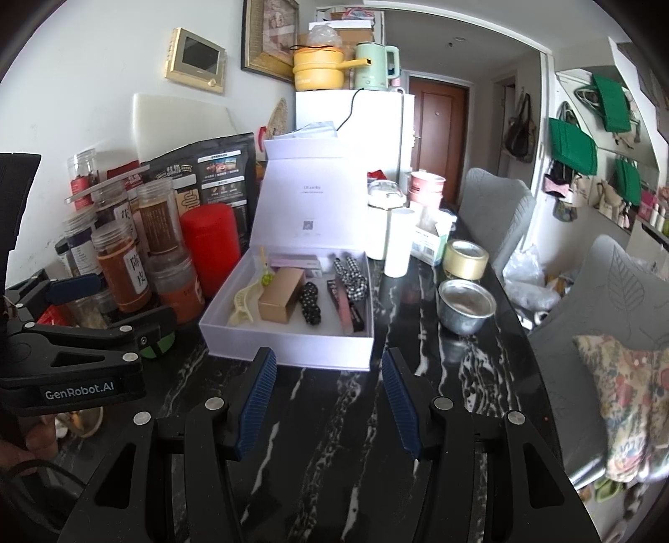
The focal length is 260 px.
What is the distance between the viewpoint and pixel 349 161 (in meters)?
0.517

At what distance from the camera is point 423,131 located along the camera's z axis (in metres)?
3.119

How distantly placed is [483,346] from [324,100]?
1062 mm

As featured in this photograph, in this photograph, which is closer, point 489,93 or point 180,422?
point 180,422

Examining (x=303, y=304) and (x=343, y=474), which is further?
(x=303, y=304)

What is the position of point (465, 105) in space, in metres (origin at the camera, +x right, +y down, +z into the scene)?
(1.975, -2.617, 2.663)

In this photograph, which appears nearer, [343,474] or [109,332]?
[109,332]

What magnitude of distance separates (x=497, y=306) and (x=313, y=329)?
35.4cm

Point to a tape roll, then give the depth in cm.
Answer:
(465, 259), 47.8 cm

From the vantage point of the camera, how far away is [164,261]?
0.320m

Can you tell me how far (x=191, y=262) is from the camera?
1.143ft

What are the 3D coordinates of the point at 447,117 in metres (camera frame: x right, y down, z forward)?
(1.724, -2.456, 2.878)

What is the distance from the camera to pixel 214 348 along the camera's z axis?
1.058ft

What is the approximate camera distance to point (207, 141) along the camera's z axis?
401 mm

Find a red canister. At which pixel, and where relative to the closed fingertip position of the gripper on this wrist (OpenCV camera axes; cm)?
(211, 247), offset (-18.9, -9.8, 25.1)

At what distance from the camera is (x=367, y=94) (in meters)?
0.840

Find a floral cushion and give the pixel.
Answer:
(627, 401)

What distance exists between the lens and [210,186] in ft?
1.422

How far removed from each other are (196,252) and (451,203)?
160.08 inches

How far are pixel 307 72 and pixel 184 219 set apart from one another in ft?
2.980

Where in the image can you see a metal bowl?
(466, 307)
